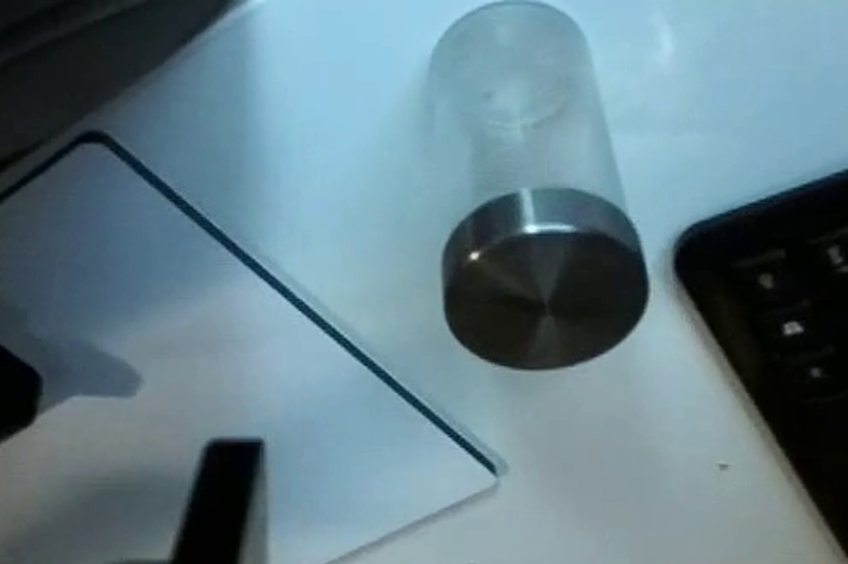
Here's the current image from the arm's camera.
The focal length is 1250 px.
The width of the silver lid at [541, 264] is 1.6 inches.
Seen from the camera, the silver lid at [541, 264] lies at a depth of 10.2 inches.
